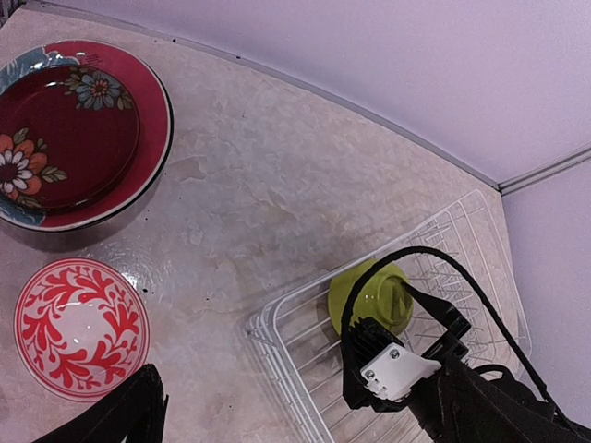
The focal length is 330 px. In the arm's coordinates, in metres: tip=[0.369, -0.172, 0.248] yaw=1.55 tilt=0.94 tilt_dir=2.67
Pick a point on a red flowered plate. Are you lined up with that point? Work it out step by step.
Red flowered plate: pixel (80, 318)
Going straight down, the gripper lands at: (174, 352)
Error right in the picture ~ -0.093 m
Error up in the picture ~ 0.022 m
Picture right, in the arm's axes = (cos(yaw), sin(yaw)) = (cos(1.55), sin(1.55)) = (0.021, 1.000)
Picture up, in the arm's axes = (-sin(yaw), cos(yaw)) = (-1.000, 0.021)
Move = error right * picture right + error up * picture up = -0.093 * (0.021, 1.000) + 0.022 * (-1.000, 0.021) = (-0.024, -0.093) m
Goal = tip + move = (0.369, -0.172) + (-0.024, -0.093) = (0.345, -0.265) m
Distance to move = sqrt((-0.024)**2 + (-0.093)**2) = 0.096 m
Lined up (within 0.02 m)? 0.096 >= 0.02, so no
